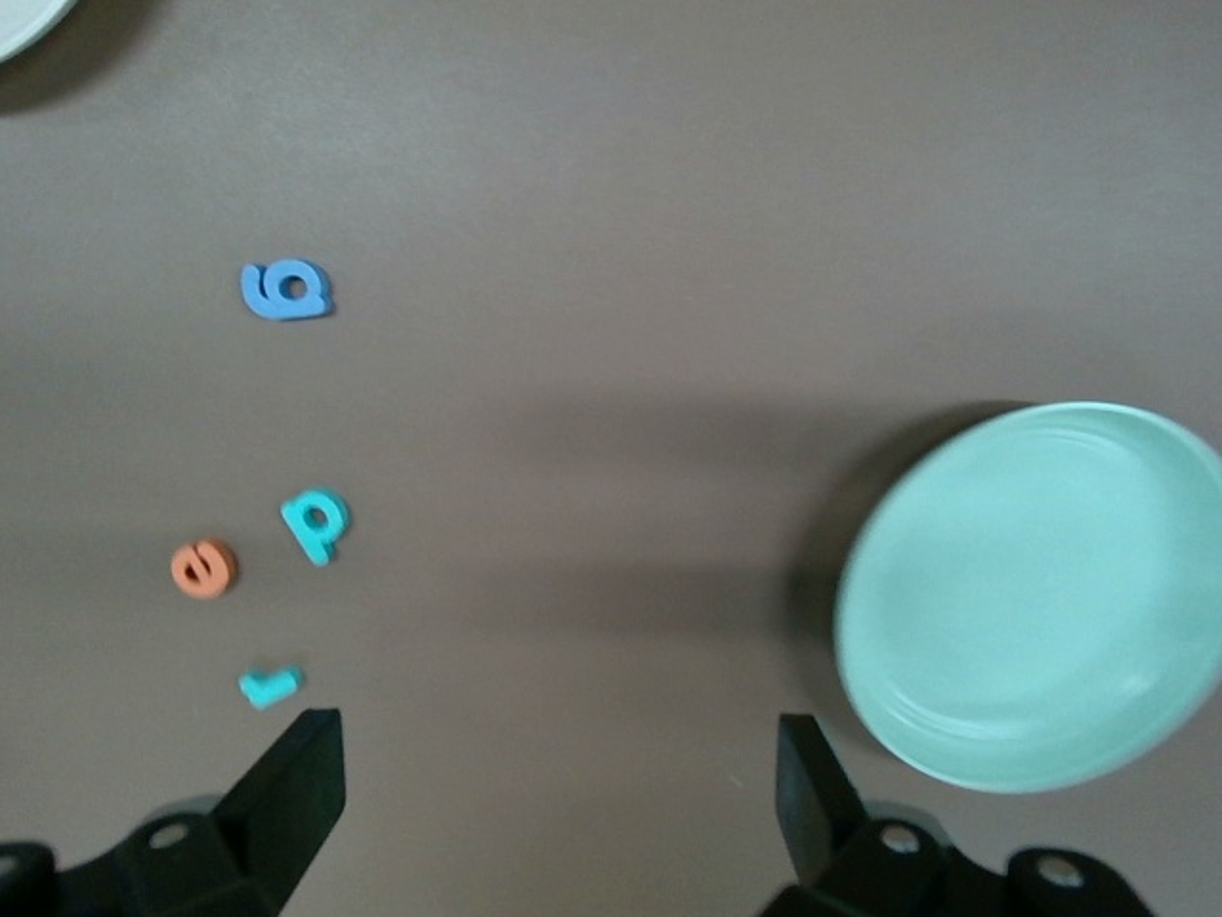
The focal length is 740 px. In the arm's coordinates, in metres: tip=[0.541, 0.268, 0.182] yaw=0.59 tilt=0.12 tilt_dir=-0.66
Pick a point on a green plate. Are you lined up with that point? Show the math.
Green plate: at (1028, 602)
Going straight down, the gripper lands at: (572, 497)
Gap right in the image ≈ 0.224 m
Gap up in the image ≈ -0.059 m
Image right, in the arm's axes = (cos(yaw), sin(yaw)) = (cos(0.59), sin(0.59)) = (0.831, 0.556)
Image up, in the arm's axes = (-sin(yaw), cos(yaw)) = (-0.556, 0.831)
Move = gap right × image right + gap up × image up = 0.224 × (0.831, 0.556) + (-0.059) × (-0.556, 0.831) = (0.219, 0.076) m
New position = tip + move = (0.541, 0.268) + (0.219, 0.076) = (0.760, 0.344) m
Distance to move = √(0.219² + 0.076²) = 0.232 m
Lined up (within 0.02 m)? 0.232 ≥ 0.02, so no
